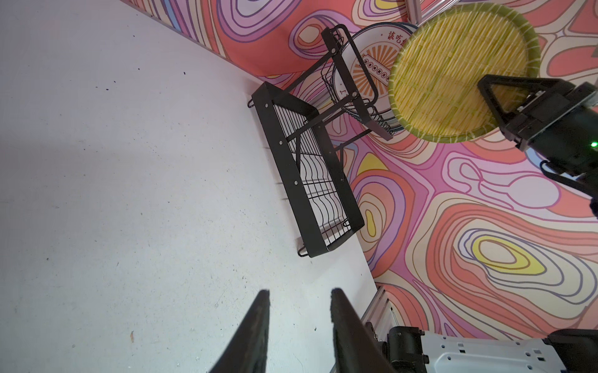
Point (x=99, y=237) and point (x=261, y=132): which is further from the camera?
point (x=261, y=132)

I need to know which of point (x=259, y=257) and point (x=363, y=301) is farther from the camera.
point (x=363, y=301)

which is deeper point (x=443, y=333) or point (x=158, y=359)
point (x=443, y=333)

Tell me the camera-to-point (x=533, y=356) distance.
about 34.3 centimeters

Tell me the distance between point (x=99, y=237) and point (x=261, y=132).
about 37.6 centimeters

